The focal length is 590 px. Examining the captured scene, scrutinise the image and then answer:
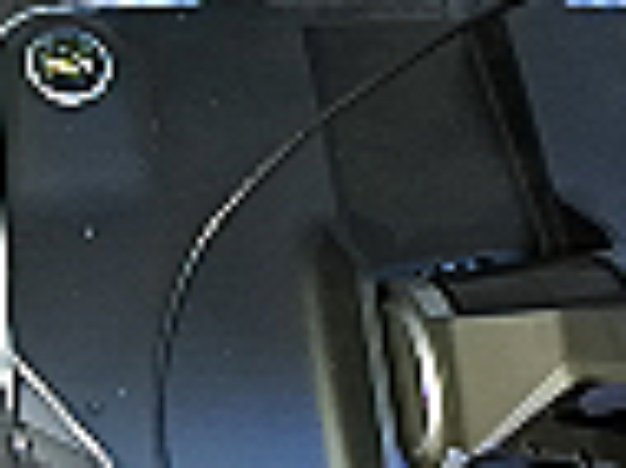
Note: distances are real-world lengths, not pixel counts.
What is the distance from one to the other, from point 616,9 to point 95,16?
0.47 m

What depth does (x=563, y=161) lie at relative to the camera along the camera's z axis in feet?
1.63

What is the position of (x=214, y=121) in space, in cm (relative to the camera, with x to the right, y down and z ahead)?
(-7.1, -8.1, 43.9)

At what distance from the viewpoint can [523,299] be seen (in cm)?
35.2

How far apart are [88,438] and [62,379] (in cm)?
4.0

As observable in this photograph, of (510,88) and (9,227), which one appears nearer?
(9,227)

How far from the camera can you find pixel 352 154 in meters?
0.49

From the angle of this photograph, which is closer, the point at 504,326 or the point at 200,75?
the point at 504,326

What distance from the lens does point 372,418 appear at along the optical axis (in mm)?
368

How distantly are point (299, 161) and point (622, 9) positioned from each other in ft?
1.20

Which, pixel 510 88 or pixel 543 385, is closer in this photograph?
pixel 543 385

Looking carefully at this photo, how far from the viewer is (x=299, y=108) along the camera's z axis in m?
0.46

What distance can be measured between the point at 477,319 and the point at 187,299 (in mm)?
196

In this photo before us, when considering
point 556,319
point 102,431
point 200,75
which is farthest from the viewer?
point 200,75

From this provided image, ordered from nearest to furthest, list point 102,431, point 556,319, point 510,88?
point 556,319
point 102,431
point 510,88

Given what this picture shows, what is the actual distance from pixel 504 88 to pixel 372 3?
33.9cm

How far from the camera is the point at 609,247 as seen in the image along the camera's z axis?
1.432ft

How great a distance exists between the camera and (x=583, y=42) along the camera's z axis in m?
0.54

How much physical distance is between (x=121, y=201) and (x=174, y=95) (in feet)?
0.29

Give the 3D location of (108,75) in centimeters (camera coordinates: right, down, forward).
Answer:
(-14.1, -11.0, 42.5)

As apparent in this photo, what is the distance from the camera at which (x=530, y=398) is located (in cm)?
26.7

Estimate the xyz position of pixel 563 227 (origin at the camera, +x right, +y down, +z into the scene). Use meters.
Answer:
(0.208, -0.005, 0.480)

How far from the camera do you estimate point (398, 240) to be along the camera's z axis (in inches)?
18.49
